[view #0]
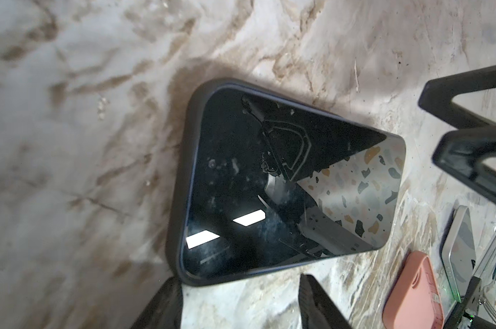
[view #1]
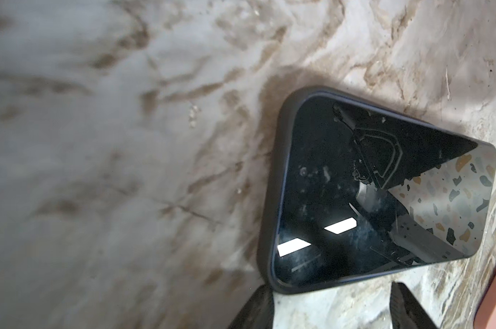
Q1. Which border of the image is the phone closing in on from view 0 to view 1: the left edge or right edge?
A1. right edge

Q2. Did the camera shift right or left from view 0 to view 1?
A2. left

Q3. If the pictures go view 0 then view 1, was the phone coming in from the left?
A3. yes

